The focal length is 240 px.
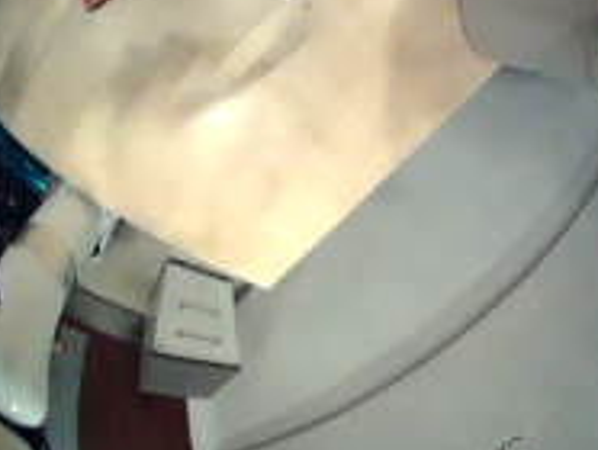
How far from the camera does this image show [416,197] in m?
0.837

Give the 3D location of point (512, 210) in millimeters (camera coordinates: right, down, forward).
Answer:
(624, -35, 538)

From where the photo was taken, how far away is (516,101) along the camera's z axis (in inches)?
24.57

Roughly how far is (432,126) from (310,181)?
0.217m

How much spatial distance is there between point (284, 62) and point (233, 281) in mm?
1323

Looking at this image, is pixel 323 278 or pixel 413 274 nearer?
pixel 413 274

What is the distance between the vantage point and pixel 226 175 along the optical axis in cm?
30.8

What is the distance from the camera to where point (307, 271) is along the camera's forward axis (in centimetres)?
111.6

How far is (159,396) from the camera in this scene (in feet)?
3.479

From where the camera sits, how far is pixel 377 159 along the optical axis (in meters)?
0.343

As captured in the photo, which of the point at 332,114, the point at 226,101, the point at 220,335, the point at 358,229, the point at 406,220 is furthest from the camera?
the point at 220,335

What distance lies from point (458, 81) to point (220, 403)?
1661mm

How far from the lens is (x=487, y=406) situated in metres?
0.391

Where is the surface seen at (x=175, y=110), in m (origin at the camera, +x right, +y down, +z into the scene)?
(-0.146, -0.127, 0.247)

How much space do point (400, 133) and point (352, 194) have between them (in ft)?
0.396

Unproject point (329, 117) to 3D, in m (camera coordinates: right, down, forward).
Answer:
(0.037, -0.139, 0.291)

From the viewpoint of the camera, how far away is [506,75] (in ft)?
2.264

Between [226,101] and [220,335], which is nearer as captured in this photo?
[226,101]

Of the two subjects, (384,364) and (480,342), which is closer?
(480,342)

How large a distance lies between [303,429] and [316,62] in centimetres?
107.7

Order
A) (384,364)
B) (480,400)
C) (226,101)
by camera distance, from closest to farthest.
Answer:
(226,101)
(480,400)
(384,364)

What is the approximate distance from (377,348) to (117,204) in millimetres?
771

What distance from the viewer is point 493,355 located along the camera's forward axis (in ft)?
1.446
